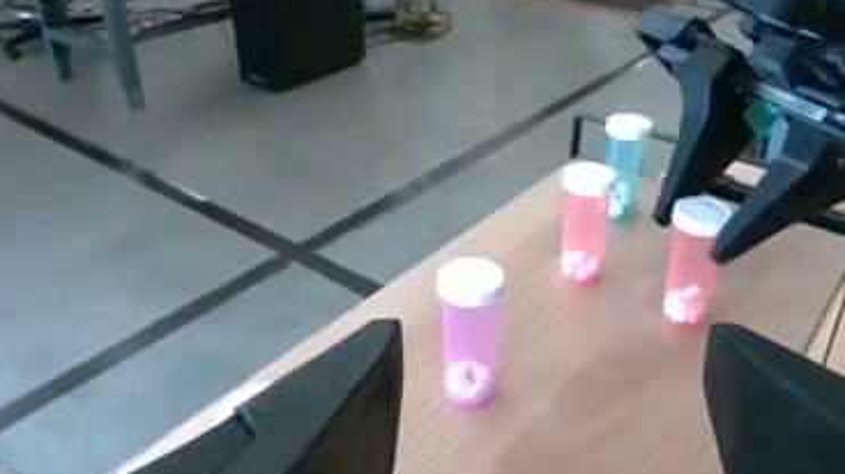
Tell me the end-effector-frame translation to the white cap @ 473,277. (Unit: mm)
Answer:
left 21; down 65; forward 178
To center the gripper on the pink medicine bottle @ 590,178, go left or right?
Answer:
right
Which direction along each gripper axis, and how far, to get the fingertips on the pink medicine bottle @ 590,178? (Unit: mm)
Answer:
right 35; down 50; forward 269
